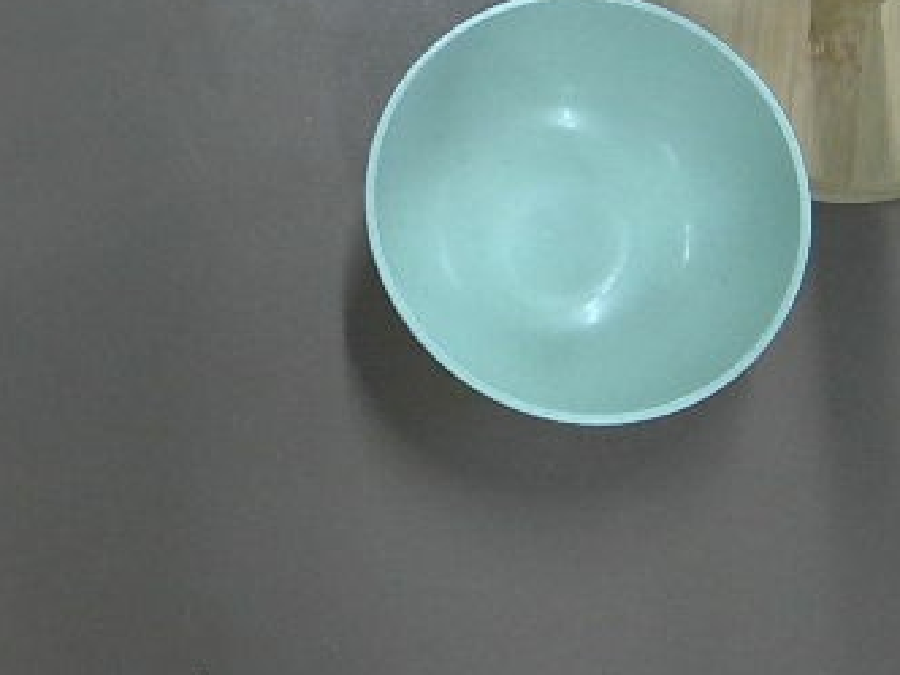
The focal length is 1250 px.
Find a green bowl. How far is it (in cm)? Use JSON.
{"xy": [592, 207], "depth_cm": 42.5}
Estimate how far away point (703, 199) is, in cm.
41.1
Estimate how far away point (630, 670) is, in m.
0.404
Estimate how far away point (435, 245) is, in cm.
41.2
